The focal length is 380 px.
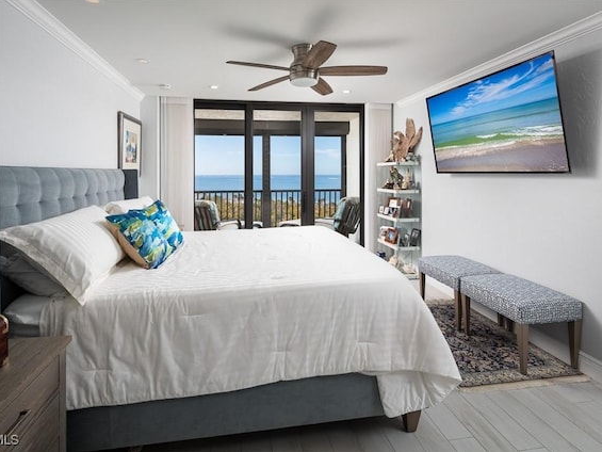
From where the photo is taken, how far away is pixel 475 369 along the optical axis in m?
2.71

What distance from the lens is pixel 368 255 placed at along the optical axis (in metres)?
2.53

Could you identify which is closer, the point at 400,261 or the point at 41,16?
the point at 41,16

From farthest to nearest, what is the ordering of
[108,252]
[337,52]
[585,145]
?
[337,52] → [585,145] → [108,252]

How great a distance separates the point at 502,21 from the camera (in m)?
2.66

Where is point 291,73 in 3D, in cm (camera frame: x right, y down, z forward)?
(-8, -126, 308)

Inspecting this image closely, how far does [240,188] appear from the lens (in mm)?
5457

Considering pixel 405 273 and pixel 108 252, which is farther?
pixel 405 273

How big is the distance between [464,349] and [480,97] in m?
2.16

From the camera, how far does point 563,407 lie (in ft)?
7.45

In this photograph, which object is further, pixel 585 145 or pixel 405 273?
pixel 405 273

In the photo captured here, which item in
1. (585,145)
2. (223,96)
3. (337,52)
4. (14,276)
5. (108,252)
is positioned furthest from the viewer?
(223,96)

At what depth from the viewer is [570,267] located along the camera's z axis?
2820 mm

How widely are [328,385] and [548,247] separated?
2.23 m

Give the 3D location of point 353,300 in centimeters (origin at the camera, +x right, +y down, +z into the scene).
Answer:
(25, 36, 185)

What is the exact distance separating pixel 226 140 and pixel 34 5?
3.19 m

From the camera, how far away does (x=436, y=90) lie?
454 centimetres

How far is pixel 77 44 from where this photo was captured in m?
2.82

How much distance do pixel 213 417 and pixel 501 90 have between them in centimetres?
318

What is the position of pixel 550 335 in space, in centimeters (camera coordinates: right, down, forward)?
(195, 86, 303)

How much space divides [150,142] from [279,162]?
70.8 inches

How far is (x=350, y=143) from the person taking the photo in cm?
574

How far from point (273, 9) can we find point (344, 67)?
0.79 meters
